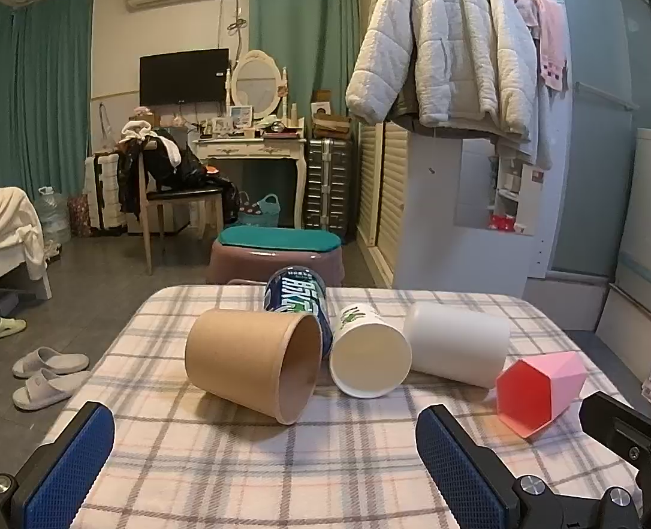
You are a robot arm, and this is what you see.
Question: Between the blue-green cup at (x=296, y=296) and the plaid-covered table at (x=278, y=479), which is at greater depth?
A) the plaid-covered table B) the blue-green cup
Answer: B

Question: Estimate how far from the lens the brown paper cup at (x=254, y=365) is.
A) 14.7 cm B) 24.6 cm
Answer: B

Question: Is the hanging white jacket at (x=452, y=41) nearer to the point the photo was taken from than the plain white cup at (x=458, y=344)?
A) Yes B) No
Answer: B

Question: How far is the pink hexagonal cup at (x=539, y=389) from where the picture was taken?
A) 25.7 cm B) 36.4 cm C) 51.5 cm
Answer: A

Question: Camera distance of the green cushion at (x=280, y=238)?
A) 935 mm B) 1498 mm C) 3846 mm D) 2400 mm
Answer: A

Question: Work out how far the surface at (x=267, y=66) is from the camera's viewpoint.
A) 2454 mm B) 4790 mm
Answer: A

